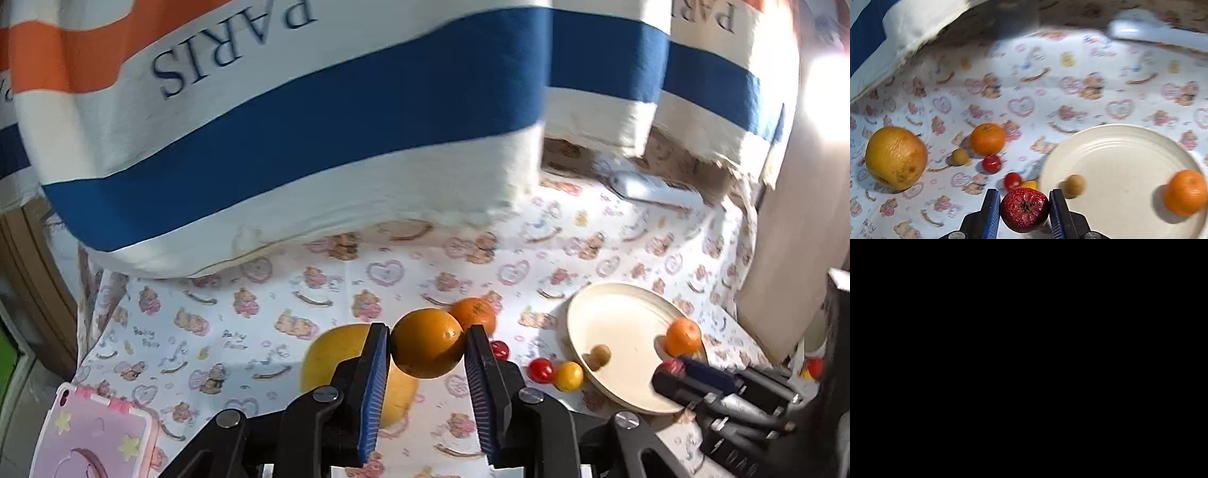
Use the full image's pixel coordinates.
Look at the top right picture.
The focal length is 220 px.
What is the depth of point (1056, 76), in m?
0.260
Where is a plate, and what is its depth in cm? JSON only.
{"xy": [1117, 147], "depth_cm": 27.1}
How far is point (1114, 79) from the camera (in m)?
0.244
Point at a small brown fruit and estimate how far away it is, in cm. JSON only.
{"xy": [1074, 185], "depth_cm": 22.4}
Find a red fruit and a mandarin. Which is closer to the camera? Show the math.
Red fruit: pixel (1024, 210), depth ≈ 11.4 cm
Mandarin: pixel (1186, 192), depth ≈ 16.7 cm
Depths: 11.4 < 16.7
Closer to the camera: red fruit
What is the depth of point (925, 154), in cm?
27.9
